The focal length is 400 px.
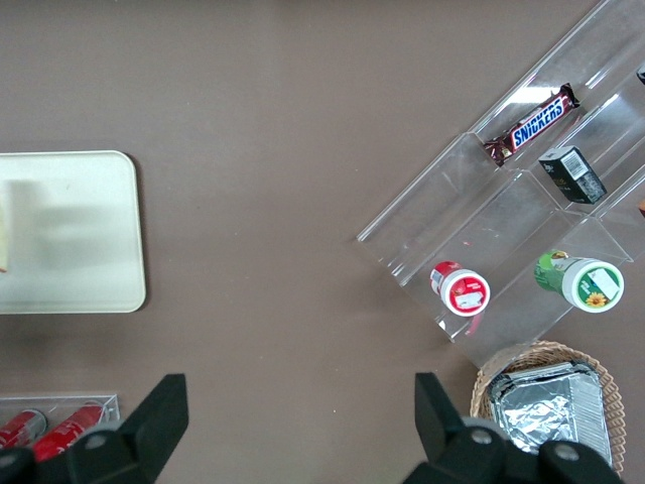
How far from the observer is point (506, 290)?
0.595 m

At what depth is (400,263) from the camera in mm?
624

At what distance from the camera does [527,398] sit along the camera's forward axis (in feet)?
1.850

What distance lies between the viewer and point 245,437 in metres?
0.677

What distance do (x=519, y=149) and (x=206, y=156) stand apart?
0.452m

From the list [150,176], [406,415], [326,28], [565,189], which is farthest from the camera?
[406,415]

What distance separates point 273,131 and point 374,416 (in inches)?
19.23

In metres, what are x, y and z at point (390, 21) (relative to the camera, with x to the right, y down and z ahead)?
(0.088, -0.310, 0.573)

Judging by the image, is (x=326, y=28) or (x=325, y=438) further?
(x=325, y=438)

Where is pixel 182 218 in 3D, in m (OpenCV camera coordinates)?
(-0.228, -0.032, 0.625)

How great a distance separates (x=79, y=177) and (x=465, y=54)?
606mm

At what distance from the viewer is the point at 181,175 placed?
61.6 cm

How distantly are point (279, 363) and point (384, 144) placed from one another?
38.6 cm

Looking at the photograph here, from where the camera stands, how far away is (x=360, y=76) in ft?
1.917

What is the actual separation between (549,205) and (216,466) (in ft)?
2.260

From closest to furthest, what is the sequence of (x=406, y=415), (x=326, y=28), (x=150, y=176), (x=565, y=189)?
(x=565, y=189) < (x=326, y=28) < (x=150, y=176) < (x=406, y=415)

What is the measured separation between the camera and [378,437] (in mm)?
673

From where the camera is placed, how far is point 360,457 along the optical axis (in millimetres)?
678

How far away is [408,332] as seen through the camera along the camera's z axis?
25.26 inches

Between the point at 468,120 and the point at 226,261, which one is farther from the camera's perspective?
the point at 226,261

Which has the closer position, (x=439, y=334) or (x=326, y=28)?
(x=326, y=28)

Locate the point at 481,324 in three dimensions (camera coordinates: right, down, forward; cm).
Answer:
(21.6, 12.1, 56.8)

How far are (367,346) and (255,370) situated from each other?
188 millimetres
